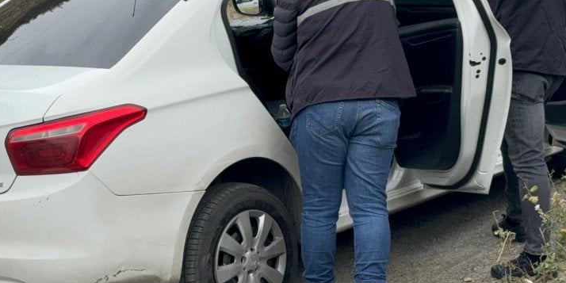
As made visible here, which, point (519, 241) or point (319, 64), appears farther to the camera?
point (519, 241)

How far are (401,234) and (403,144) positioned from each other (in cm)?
71

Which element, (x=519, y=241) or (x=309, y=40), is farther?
(x=519, y=241)

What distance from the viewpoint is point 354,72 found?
14.6 ft

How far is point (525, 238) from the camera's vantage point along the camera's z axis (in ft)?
16.9

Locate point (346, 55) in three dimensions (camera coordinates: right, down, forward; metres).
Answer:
(0.27, -0.37, 4.45)

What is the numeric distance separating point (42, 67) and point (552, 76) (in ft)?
8.06

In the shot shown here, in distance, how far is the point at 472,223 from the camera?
241 inches

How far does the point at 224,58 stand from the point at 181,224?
785 mm

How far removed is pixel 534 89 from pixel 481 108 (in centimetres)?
28

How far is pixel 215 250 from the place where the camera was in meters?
4.44

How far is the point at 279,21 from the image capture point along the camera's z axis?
4567mm

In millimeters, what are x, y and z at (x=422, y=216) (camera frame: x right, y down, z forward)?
(849, 455, 6361)

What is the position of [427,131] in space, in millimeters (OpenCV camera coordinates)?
(784, -51, 5637)

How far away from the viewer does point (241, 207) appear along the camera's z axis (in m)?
4.52

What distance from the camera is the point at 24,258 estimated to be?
13.3 feet

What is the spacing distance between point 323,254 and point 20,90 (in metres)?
1.46

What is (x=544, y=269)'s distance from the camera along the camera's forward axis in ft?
12.8

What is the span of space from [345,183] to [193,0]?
1047 mm

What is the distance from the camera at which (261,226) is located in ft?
15.2

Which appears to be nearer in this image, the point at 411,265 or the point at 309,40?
the point at 309,40
